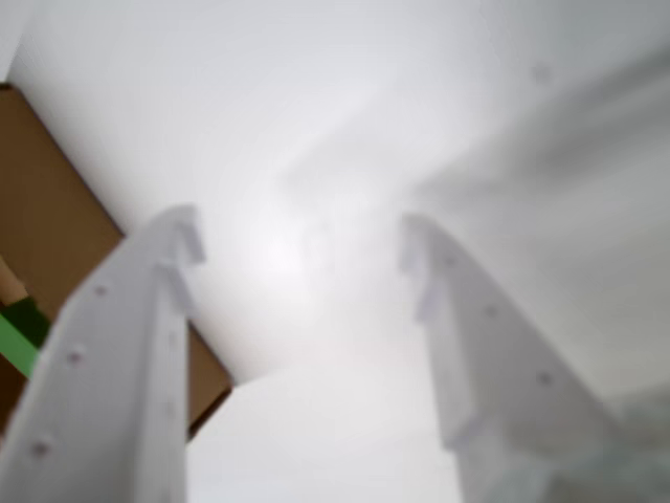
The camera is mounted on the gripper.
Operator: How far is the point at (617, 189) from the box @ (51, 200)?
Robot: Estimated: 0.119 meters.
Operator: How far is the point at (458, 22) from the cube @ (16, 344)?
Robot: Estimated: 0.129 meters.
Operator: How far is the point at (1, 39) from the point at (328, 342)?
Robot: Estimated: 0.093 meters.
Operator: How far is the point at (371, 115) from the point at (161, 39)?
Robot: Estimated: 0.044 meters.
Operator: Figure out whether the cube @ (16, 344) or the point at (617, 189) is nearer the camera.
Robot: I'd say the point at (617, 189).
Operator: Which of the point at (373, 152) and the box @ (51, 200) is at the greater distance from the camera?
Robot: The box @ (51, 200) is further.
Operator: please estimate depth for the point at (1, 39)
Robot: That's 0.191 meters.
